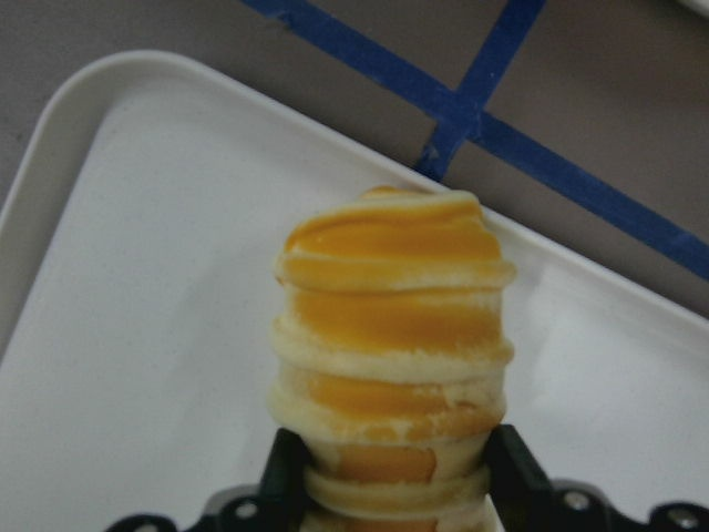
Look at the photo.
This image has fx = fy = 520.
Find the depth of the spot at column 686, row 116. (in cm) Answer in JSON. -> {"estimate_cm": 15.8}
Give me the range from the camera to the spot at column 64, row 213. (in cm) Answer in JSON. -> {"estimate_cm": 15.8}
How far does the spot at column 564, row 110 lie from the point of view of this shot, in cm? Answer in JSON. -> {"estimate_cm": 15.7}
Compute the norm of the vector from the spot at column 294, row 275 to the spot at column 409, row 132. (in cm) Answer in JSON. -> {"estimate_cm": 6.2}
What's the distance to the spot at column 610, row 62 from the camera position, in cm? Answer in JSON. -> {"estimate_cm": 15.5}
